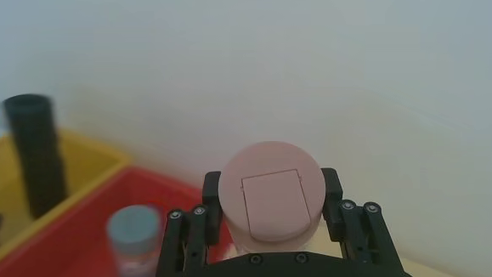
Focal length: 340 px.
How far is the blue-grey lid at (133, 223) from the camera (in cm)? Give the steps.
True span ≈ 4.8 cm
Opposite edges: (133, 206), (133, 254)
Apparent span = 254 - 206 = 48 px
Distance from the camera = focal length × true span / apparent span = 340 × 4.8 / 48 = 34.0 cm
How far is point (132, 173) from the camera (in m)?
0.417
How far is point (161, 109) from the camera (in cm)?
42.1
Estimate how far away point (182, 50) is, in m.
0.371
